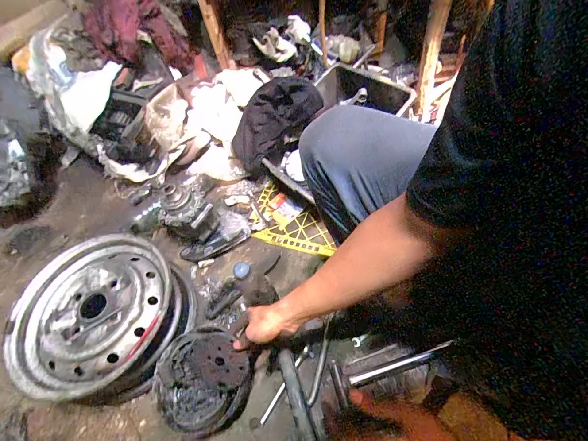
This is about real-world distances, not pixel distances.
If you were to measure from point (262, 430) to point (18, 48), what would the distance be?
1291 millimetres

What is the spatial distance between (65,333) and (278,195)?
2.003ft

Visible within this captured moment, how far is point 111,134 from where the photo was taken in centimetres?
88.9

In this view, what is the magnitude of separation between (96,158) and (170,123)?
24.2cm

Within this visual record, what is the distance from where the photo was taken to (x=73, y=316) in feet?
2.105

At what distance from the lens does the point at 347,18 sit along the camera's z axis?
41.70 inches

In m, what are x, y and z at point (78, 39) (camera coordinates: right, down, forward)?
(-0.611, -0.513, 0.853)

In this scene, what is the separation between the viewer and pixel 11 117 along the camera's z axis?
885mm

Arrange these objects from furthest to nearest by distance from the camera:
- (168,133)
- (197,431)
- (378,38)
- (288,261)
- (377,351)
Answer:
(378,38) > (168,133) > (288,261) > (377,351) > (197,431)

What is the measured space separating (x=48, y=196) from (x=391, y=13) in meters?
1.243

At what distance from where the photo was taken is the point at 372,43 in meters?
1.054

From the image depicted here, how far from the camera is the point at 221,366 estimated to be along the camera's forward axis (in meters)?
0.559

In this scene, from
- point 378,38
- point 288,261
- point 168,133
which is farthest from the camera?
point 378,38

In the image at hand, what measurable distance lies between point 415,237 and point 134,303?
1.915 ft

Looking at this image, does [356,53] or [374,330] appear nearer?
[374,330]

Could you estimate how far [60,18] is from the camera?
2.637ft

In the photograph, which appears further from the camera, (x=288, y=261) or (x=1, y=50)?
(x=1, y=50)

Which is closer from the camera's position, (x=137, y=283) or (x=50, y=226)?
(x=137, y=283)

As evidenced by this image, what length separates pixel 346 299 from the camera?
16.68 inches

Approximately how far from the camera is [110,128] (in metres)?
0.880

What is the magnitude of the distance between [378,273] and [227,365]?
352 mm

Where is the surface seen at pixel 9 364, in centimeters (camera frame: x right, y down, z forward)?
(-56.5, 28.7, 59.9)

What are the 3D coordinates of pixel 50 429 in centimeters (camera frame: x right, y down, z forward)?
(-51.8, 44.4, 64.0)
